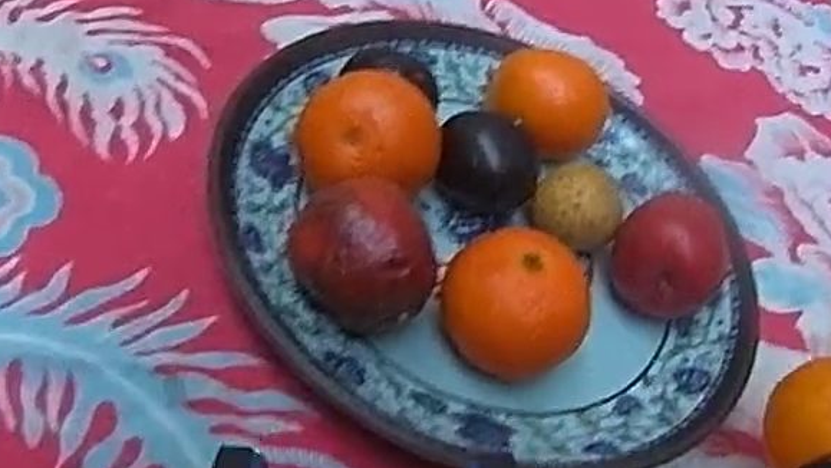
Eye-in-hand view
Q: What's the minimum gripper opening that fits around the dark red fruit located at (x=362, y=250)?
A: I'd put it at 29 mm.
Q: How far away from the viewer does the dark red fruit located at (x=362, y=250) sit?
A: I'd say 178 mm.
